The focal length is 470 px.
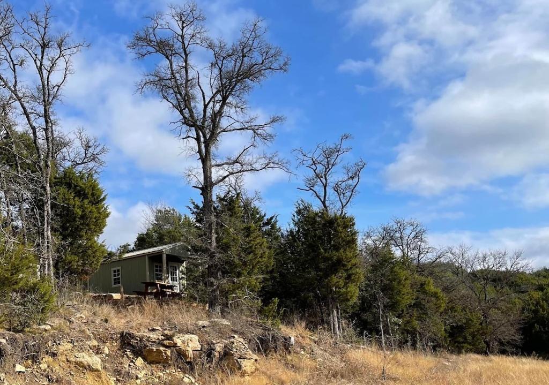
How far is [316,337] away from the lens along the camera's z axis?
16234 mm

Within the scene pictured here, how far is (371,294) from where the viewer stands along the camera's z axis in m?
27.2

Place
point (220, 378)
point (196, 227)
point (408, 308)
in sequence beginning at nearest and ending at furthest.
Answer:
point (220, 378) < point (196, 227) < point (408, 308)

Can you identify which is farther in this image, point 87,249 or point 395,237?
point 395,237

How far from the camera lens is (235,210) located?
73.2ft

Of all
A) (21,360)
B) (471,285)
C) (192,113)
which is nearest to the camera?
(21,360)

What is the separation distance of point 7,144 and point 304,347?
1198cm

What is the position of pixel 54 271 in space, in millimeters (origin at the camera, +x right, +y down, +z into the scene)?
(-8957, 3207, 19031)

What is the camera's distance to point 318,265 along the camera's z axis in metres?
22.5

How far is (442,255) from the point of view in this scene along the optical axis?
38781mm

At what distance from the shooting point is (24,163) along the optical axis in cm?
1986

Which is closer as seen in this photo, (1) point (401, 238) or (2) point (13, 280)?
(2) point (13, 280)

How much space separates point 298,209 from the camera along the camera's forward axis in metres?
27.8

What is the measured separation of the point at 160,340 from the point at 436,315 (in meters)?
22.6

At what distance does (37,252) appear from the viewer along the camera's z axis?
15.2 m

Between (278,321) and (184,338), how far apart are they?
12.7 ft

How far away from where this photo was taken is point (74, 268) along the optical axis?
63.8 feet

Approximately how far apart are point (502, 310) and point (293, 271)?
2075cm

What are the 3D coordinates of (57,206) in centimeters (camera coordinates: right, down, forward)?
(-933, 62, 2012)

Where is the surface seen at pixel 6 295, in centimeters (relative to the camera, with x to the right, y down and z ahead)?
(-603, 233, 1052)

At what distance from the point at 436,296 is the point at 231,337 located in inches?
829

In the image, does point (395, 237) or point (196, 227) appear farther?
point (395, 237)

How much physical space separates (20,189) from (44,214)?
423 cm
